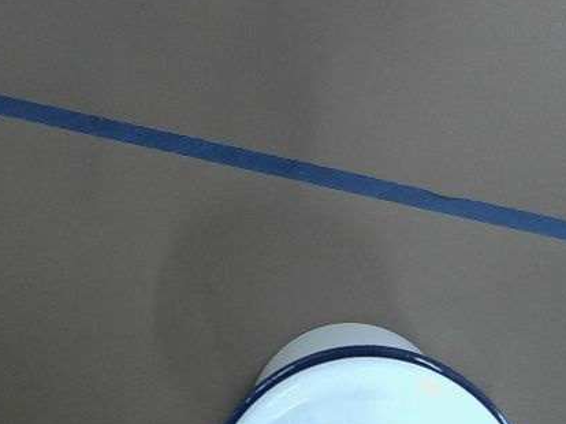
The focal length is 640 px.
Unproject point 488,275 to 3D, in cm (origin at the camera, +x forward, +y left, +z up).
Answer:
(30.6, -10.0, -3.1)

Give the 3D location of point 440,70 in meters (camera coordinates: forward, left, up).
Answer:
(0.311, -0.079, 0.070)

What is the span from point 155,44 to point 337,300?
15.5cm

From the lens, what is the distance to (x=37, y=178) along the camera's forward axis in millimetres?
318

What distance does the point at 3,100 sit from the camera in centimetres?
31.9

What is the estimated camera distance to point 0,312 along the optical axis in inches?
12.45

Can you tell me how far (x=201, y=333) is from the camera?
0.312 metres

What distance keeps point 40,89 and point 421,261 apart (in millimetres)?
207

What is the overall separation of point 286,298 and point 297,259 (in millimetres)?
20

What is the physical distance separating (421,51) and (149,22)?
0.137 meters

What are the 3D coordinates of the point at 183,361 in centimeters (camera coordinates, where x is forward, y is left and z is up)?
(31.2, 4.7, -7.2)

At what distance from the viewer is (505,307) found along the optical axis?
30.6 cm

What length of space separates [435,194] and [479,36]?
0.083 meters

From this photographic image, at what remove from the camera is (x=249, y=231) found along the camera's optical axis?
1.025 ft

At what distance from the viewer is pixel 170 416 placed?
12.26 inches

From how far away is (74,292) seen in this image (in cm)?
31.5

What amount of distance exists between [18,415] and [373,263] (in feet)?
0.608

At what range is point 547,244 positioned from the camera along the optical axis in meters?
0.306
